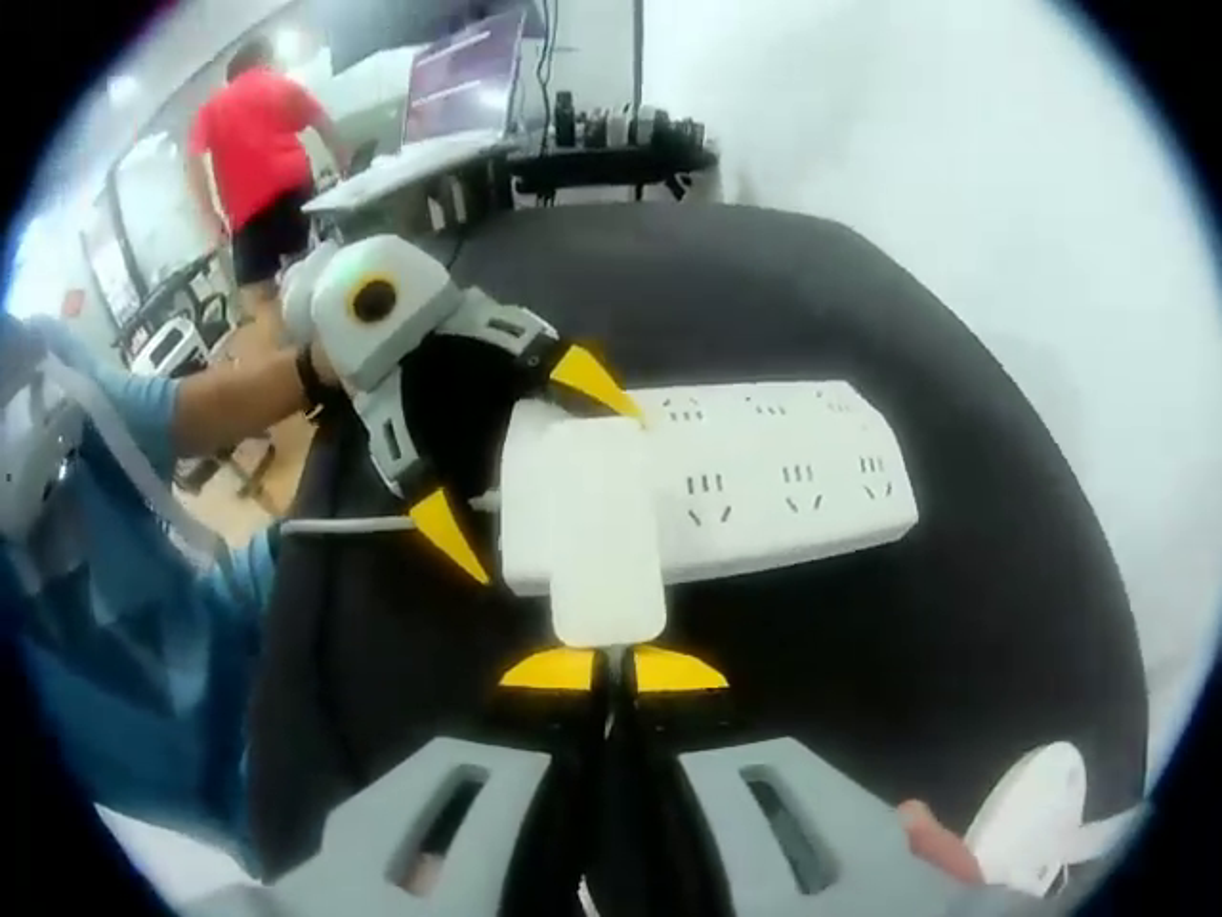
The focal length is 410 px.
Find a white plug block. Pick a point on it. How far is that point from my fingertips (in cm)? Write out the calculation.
Where the fingertips would meet: at (648, 627), depth ≈ 12.8 cm
White plug block: at (604, 562), depth ≈ 10.5 cm
Ahead = object depth - fingertip depth = 10.5 - 12.8 = -2.3 cm
Right of the fingertips ≈ -1.4 cm
Down from the fingertips ≈ -2.9 cm
Distance = √(ahead² + right² + down²) = √((-2.3)² + (-1.4)² + (-2.9)²) = 4.0 cm
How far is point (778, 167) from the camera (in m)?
0.687
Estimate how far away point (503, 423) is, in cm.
22.5
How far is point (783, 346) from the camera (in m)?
0.281
